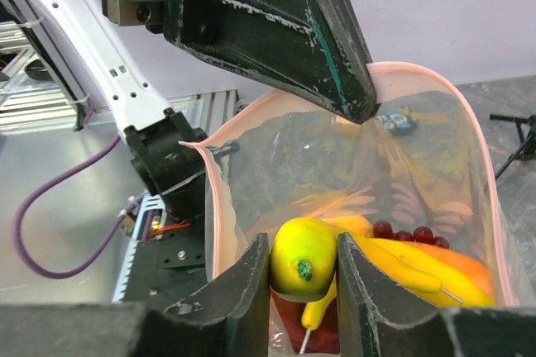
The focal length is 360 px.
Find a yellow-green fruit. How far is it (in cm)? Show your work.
Position in the image: (304, 245)
Edge pixels: (303, 218), (303, 302)
Span in the image = 302 - 218 = 84 px
Physical span ≈ 3.0 cm
Depth = focal length · physical span / span in the image = 360 · 3.0 / 84 = 12.9 cm
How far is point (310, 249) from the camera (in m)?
0.119
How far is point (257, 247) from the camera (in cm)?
12.3
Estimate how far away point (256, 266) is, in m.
0.105
